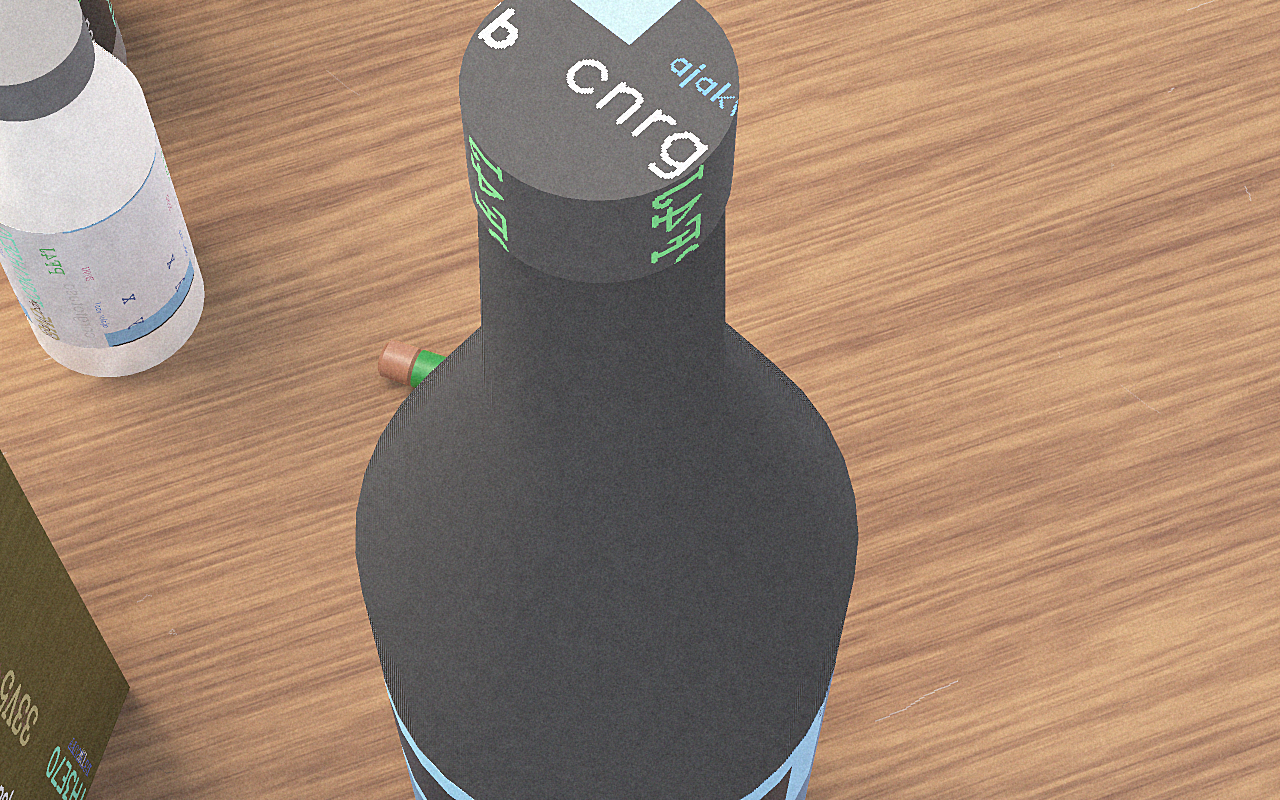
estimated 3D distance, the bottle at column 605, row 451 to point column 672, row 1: 6.4 cm
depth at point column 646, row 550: 30.6 cm
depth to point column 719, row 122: 24.5 cm
